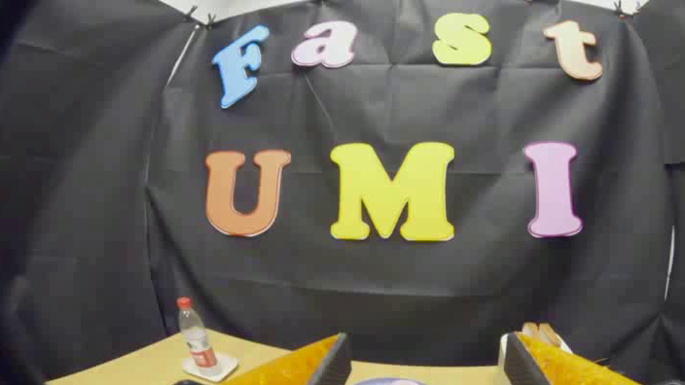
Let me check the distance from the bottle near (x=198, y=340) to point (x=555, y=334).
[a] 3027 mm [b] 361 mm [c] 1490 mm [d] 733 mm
[d] 733 mm
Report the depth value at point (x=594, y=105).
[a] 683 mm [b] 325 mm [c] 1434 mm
[a] 683 mm
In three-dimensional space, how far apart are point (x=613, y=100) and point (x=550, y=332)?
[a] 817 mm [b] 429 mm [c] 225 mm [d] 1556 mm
[a] 817 mm
